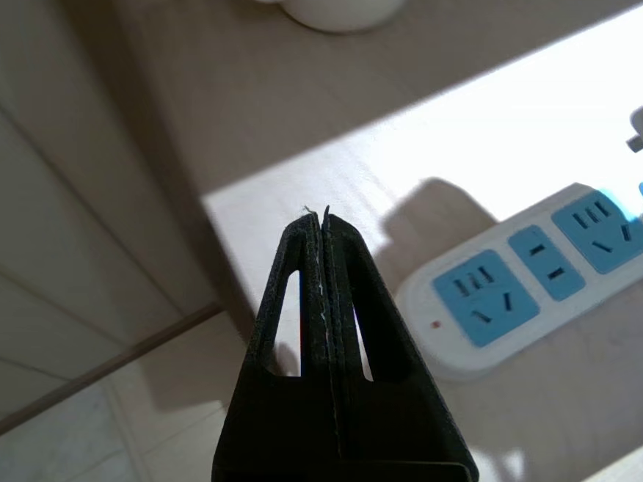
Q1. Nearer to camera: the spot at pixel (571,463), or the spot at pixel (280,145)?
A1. The spot at pixel (571,463) is the nearer one.

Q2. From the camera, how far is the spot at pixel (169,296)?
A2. It's 0.780 m away.

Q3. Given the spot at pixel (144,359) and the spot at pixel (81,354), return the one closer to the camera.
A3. Going with the spot at pixel (81,354).

